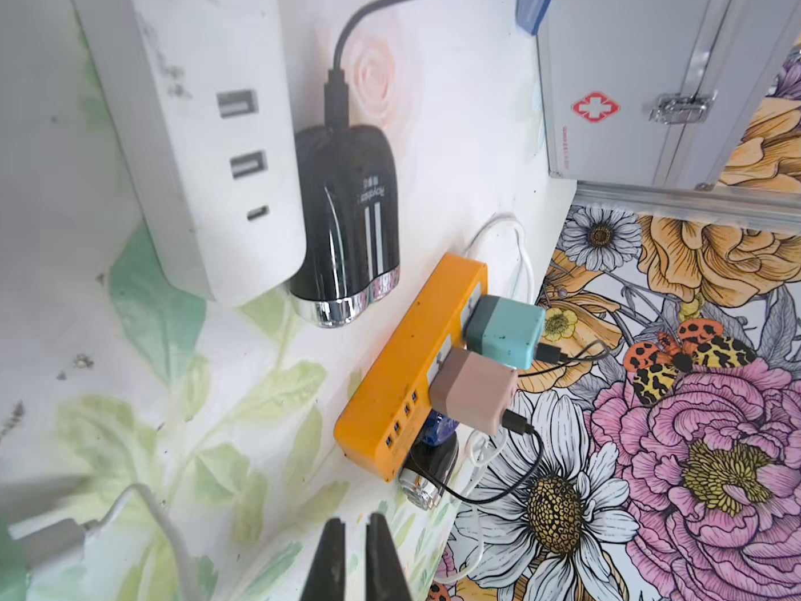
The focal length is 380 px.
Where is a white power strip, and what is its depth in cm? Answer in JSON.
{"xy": [188, 54], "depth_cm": 8.7}
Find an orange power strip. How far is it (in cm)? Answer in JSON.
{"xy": [382, 418], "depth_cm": 22.9}
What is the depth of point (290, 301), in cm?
17.3
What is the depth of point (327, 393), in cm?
21.7
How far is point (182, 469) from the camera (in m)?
0.150
